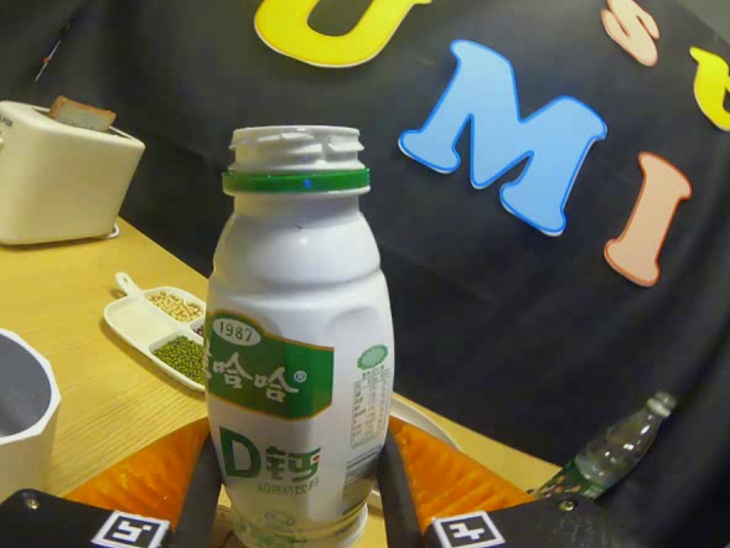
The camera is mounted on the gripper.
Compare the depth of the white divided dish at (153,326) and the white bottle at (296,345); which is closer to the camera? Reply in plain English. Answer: Of the white divided dish at (153,326) and the white bottle at (296,345), nearest the camera position is the white bottle.
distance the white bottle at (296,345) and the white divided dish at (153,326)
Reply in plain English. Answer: Measured point to point, the white bottle at (296,345) and the white divided dish at (153,326) are 409 mm apart.
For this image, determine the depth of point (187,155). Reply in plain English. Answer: Measured from the camera, point (187,155) is 768 mm away.
